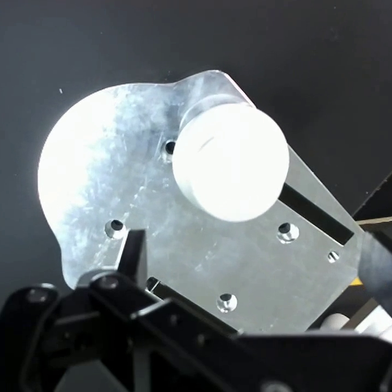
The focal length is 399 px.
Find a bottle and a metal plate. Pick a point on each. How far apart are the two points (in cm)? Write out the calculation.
Bottle: at (231, 163), depth ~ 16.7 cm
Metal plate: at (92, 163), depth ~ 26.9 cm
Gap across the image ~ 8.2 cm
Depth gap = 26.9 - 16.7 = 10.2 cm
Distance = sqrt(gap across the image**2 + depth gap**2) = sqrt(8.2**2 + 10.2**2) = 13.1 cm
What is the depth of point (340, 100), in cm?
27.2
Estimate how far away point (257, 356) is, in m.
0.08
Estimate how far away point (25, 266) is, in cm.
31.8
